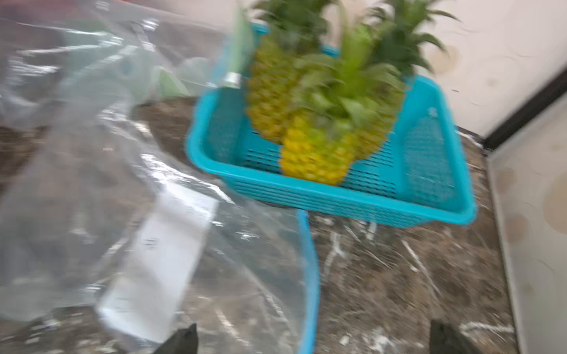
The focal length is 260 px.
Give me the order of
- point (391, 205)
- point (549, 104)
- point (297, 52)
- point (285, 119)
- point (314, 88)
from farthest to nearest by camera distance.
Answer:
point (549, 104) > point (285, 119) > point (297, 52) > point (391, 205) > point (314, 88)

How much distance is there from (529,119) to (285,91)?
52.7 centimetres

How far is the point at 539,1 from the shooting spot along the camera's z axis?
0.389m

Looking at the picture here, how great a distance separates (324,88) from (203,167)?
14.2cm

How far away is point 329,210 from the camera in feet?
1.218

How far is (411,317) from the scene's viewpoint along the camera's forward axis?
1.076ft

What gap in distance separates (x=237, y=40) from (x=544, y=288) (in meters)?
0.571

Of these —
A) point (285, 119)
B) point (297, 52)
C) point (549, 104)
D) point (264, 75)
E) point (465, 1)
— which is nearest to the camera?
point (297, 52)

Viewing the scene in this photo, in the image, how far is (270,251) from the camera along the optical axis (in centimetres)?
34.8

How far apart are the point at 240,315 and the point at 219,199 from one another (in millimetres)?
144

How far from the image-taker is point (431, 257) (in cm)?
37.9

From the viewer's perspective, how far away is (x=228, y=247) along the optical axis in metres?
0.343

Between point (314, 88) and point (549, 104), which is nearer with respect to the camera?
point (314, 88)

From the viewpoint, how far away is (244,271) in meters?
0.330

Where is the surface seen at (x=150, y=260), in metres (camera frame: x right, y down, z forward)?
(-0.152, 0.091, 0.321)

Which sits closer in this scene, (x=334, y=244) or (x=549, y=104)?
(x=334, y=244)

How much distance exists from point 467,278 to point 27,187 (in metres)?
0.598

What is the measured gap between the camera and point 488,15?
42.7 centimetres

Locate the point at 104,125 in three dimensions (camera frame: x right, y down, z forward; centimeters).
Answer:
(-24.8, -6.6, 40.7)

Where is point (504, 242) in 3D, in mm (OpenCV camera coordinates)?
(444, 122, 472)

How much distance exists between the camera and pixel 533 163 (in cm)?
46.4

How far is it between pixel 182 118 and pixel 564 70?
0.673m

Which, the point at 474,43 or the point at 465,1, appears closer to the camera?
the point at 465,1
